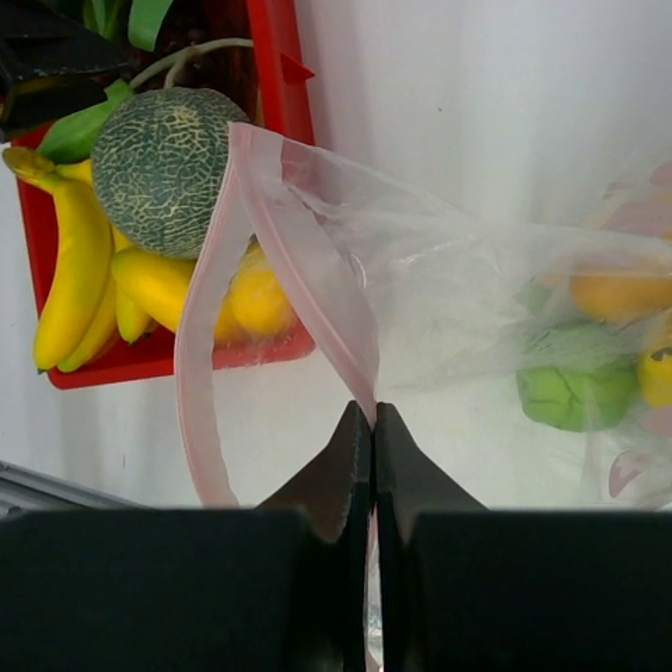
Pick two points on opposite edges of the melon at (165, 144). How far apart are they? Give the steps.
Physical size ≈ 10.4 cm
Endpoints: (131, 241), (186, 88)
Size in pixels = sqrt((186 - 131)^2 + (241 - 88)^2) = 163 px
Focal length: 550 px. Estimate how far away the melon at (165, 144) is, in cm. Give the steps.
Depth = focal length * physical size / size in pixels = 550 * 10.4 / 163 = 35.1 cm
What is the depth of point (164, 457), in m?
0.552
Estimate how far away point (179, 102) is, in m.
0.338
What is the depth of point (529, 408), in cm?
38.1
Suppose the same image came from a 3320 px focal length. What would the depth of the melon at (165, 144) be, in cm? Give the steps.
Depth = focal length * physical size / size in pixels = 3320 * 10.4 / 163 = 211.8 cm
